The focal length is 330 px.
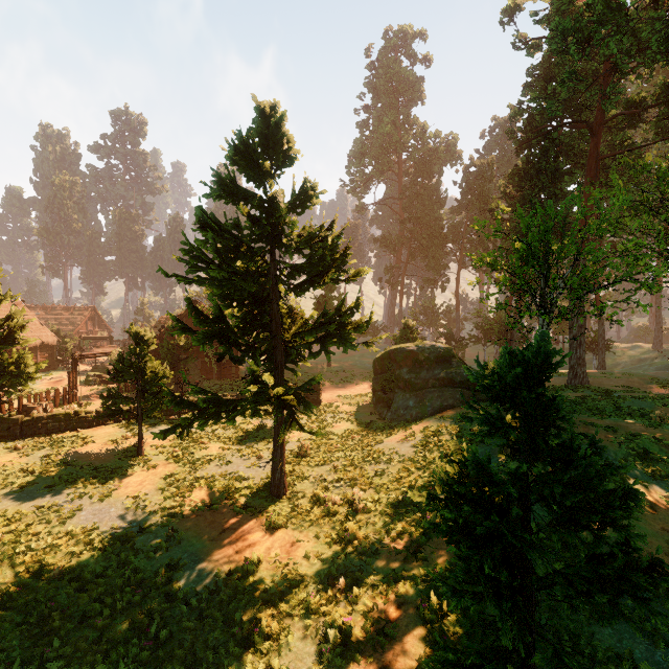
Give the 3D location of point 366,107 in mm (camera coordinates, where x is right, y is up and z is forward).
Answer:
(5760, 41079, 60438)

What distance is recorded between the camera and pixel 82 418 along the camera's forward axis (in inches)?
749

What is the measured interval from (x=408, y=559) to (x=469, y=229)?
4972cm

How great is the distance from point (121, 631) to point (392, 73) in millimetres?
66204

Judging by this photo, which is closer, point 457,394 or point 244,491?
point 244,491

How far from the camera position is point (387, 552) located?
988cm

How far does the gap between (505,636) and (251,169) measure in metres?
12.7

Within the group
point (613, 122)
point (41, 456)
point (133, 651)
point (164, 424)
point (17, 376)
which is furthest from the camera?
point (613, 122)

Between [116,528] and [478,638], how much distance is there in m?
11.2

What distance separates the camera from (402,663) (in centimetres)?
670

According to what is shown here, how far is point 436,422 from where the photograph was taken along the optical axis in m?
17.6

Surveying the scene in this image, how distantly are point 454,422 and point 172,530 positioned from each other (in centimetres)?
1310

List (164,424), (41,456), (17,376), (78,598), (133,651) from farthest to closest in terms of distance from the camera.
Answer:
(164,424)
(41,456)
(17,376)
(78,598)
(133,651)

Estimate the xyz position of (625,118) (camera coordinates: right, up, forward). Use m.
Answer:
(23.89, 17.72, 27.45)

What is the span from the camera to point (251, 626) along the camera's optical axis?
27.0 feet

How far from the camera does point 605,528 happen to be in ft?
14.5

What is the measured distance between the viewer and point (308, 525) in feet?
37.8

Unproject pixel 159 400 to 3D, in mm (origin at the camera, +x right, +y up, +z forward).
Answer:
(-7958, -3017, 15203)

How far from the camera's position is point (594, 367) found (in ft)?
126

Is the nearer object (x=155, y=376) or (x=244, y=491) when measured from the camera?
(x=244, y=491)

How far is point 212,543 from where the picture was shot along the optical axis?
10.9 metres

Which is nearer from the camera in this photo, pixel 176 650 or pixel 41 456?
pixel 176 650

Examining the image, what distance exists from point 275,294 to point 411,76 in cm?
6319
